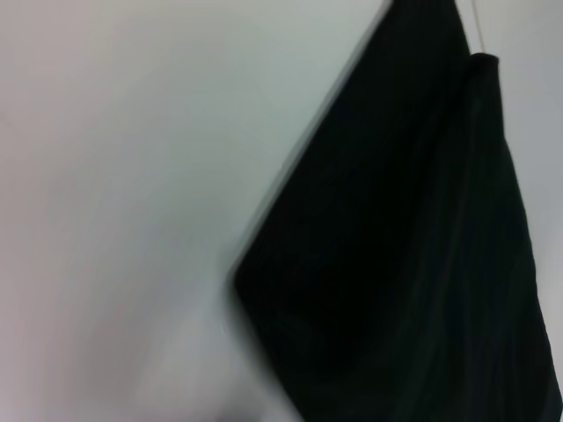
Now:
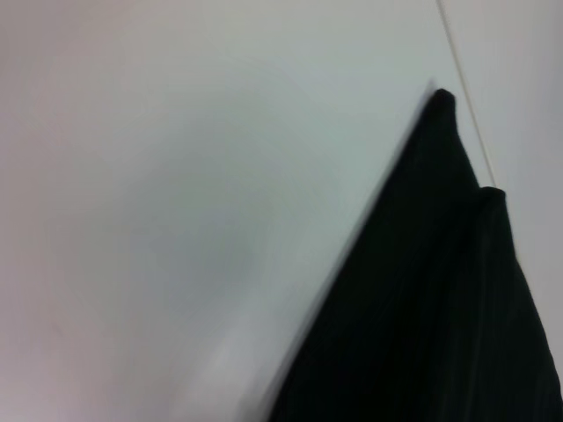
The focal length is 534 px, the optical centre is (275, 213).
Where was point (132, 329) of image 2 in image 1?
[90, 141]
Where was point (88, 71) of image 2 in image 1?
out of view
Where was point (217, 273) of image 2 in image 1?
[188, 98]
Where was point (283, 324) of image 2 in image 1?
[261, 169]
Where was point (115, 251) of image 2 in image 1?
[66, 47]
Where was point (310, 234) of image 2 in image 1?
[291, 74]
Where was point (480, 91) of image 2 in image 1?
out of view
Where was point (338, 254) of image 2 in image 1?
[321, 103]
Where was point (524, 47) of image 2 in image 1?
out of view
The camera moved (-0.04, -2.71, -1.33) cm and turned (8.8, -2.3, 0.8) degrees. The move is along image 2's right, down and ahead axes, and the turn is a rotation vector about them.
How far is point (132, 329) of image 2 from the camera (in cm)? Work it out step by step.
Match in image 1: (90, 141)
Lens distortion: small
Without the rotation = (90, 141) rotated by (-8.8, 2.3, -0.8) degrees = (115, 226)
Parallax in y = 226 - 329 = -103 px
Pixels from centre = 226 - 213 = 13 px
Depth = (focal length * move down - pixels from centre * move ahead) / parallax = (534 * (-2.71) - 13 * (-1.33)) / (-103) = (-1447.14 - (-17.29)) / (-103) = -1429.85 / (-103) = 13.9 cm
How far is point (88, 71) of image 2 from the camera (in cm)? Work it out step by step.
Match in image 1: out of view, so can't triangulate
Estimated depth ~ 13.4 cm
